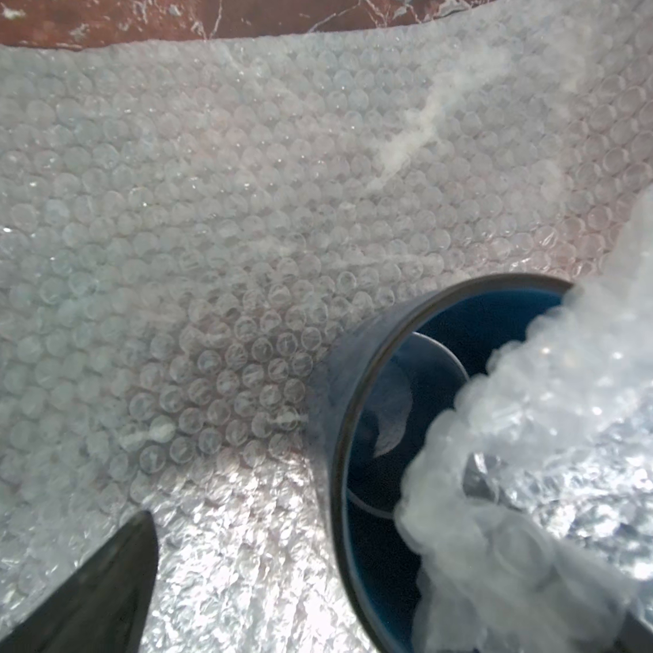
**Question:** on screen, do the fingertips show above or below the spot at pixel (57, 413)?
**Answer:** below

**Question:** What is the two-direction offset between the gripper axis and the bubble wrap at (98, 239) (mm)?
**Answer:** left 89 mm; up 41 mm

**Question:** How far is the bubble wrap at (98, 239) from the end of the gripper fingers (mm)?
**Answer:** approx. 130 mm

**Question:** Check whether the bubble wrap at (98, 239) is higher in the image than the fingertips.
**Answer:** yes

